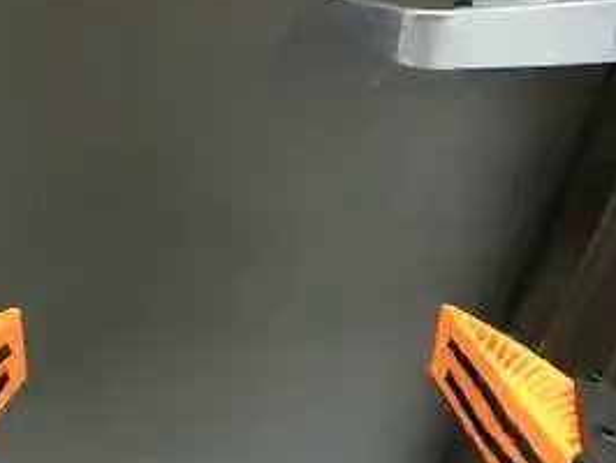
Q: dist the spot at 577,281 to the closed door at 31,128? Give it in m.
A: 0.346 meters
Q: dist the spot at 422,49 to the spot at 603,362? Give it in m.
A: 0.262 meters
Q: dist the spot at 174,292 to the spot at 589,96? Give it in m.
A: 0.273 meters
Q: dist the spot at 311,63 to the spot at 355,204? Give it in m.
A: 0.097 meters
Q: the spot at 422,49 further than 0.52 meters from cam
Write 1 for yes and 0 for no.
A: 0
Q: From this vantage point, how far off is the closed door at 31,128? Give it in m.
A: 0.254 meters
